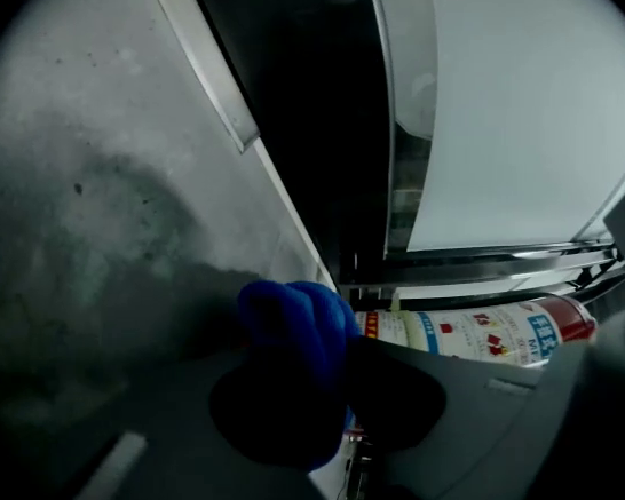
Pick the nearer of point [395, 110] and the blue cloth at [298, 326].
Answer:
The blue cloth at [298, 326]
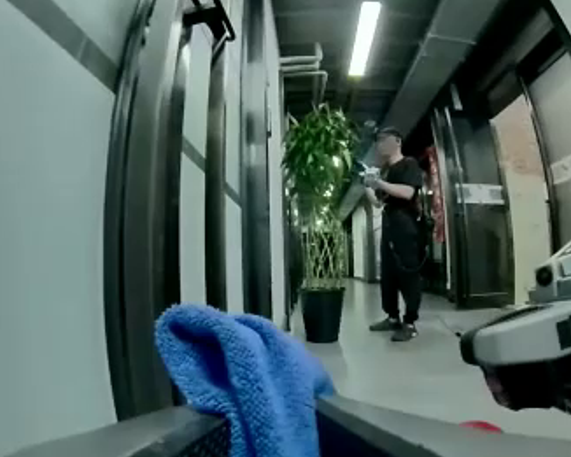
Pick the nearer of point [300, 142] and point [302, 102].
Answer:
Point [300, 142]
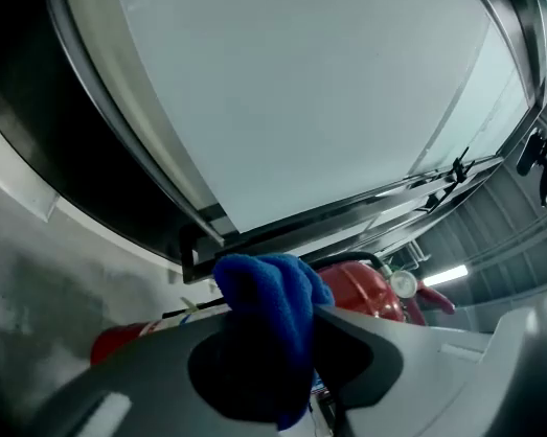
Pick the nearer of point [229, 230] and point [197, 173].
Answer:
Point [197, 173]
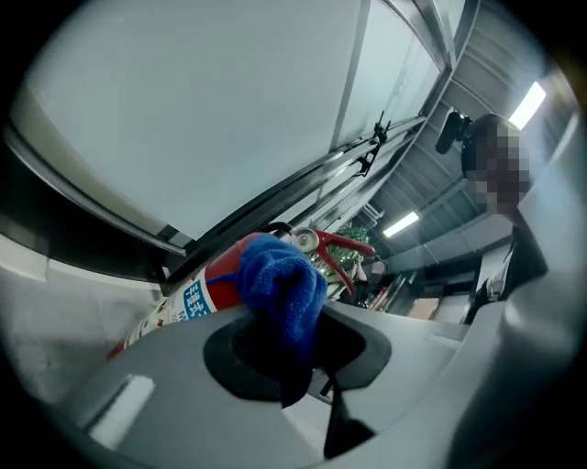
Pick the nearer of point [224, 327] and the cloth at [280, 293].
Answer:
Point [224, 327]
